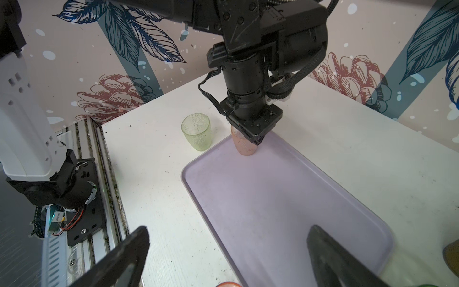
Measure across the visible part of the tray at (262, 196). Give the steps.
Physical size ≈ 27.7 cm
Edge pixels: (223, 252), (338, 184)
Size in the image = √((338 - 223)² + (252 - 184)²) = 134 px
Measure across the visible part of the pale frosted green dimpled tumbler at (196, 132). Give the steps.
Physical size ≈ 9.3 cm
Edge pixels: (194, 113), (198, 150)
Size in the image = √((198 - 194)² + (150 - 113)²) = 37 px
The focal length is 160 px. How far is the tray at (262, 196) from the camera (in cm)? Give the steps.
Depth = focal length × physical size / size in the image = 160 × 27.7 / 134 = 33.1 cm
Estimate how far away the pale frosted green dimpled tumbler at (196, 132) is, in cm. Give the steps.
Depth = focal length × physical size / size in the image = 160 × 9.3 / 37 = 40.2 cm
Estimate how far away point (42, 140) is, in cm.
25.1
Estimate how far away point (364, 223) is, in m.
0.311
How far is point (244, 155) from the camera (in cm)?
42.0
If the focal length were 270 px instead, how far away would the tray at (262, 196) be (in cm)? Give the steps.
Depth = focal length × physical size / size in the image = 270 × 27.7 / 134 = 55.8 cm
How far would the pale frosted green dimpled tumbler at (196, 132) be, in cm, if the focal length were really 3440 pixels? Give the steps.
Depth = focal length × physical size / size in the image = 3440 × 9.3 / 37 = 864.6 cm
